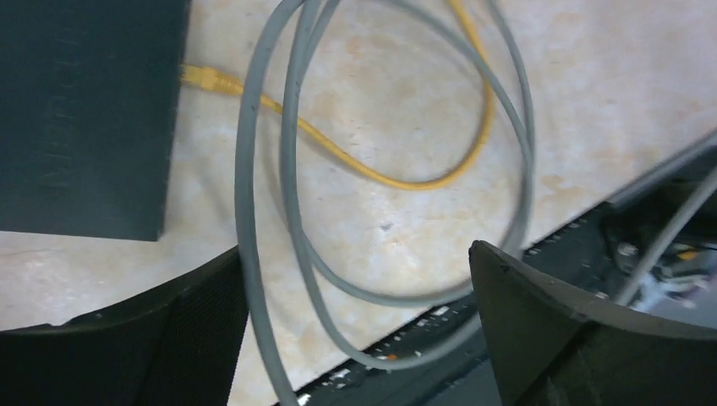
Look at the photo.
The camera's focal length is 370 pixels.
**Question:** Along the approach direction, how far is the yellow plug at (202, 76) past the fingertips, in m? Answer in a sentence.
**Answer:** The approach-axis offset between the TCP and the yellow plug at (202, 76) is 0.113 m.

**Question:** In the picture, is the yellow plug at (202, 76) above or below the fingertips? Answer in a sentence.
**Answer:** The yellow plug at (202, 76) appears above the fingertips in the picture.

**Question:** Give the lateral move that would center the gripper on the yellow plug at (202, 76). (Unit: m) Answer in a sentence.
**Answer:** The left/right gap between the gripper fingers and the yellow plug at (202, 76) measures 0.095 m to the left.

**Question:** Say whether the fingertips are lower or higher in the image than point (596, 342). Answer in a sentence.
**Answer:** The fingertips are higher in the image.

